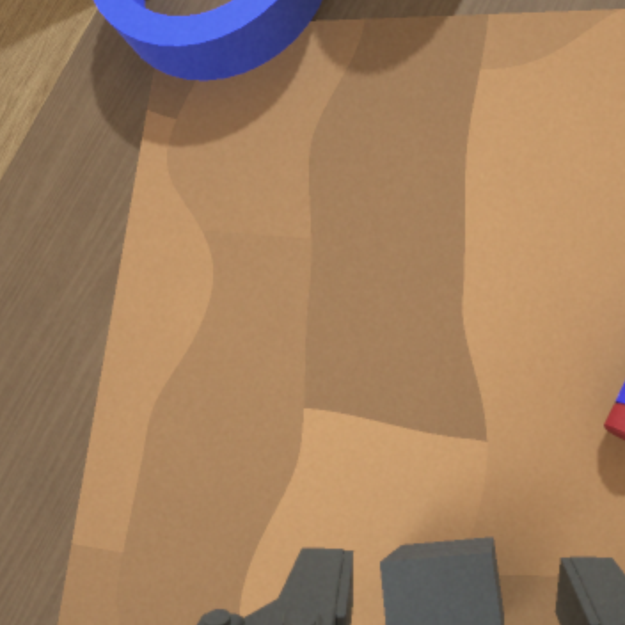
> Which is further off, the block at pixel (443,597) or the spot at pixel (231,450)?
spot at pixel (231,450)
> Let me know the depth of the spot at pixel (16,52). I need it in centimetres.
143.3
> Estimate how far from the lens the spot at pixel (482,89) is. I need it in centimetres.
25.2
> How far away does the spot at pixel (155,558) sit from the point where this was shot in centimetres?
24.6
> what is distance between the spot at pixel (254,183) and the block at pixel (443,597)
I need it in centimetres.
17.6
